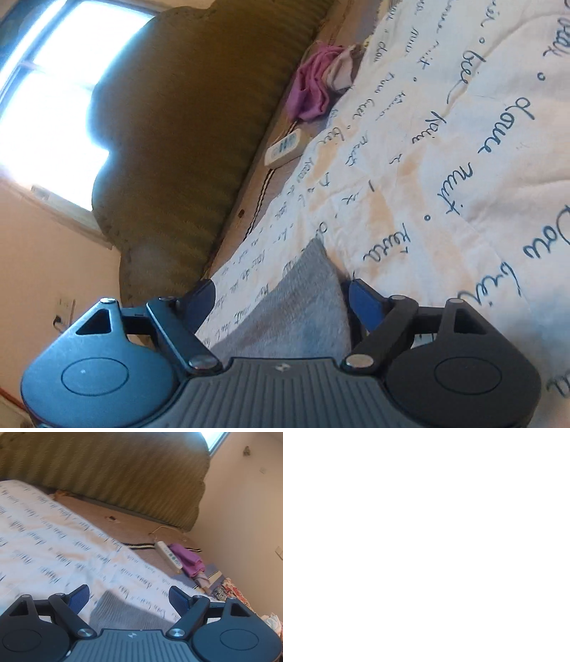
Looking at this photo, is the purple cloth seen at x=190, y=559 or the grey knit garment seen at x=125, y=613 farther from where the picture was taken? the purple cloth
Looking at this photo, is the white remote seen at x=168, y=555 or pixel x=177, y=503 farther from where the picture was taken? pixel x=177, y=503
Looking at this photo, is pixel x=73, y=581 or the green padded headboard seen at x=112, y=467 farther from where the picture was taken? the green padded headboard seen at x=112, y=467
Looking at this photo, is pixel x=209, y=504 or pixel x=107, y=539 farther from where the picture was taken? pixel x=209, y=504
